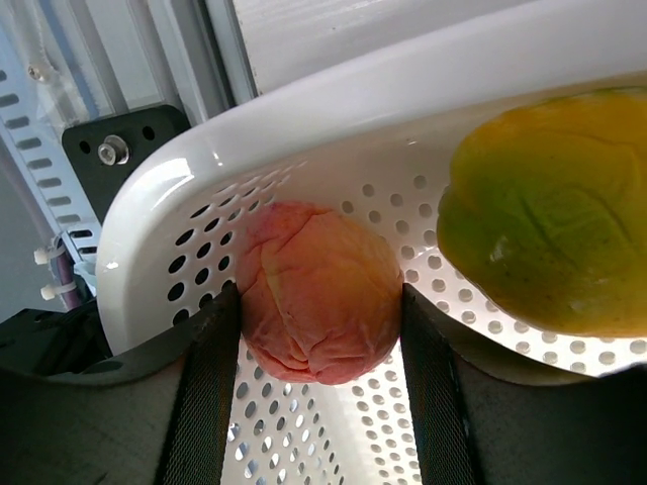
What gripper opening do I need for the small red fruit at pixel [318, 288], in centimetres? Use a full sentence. Measured across, the small red fruit at pixel [318, 288] comes to 5.4 cm.
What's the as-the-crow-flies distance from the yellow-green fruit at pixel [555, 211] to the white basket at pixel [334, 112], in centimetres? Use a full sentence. From the yellow-green fruit at pixel [555, 211] to the white basket it is 6.3 cm.
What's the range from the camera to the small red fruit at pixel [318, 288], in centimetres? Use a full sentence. In this image, the depth of the small red fruit at pixel [318, 288] is roughly 12.1 cm.
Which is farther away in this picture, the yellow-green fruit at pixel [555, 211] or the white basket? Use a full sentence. Ranking the yellow-green fruit at pixel [555, 211] and the white basket by depth, the farther comes out as the yellow-green fruit.
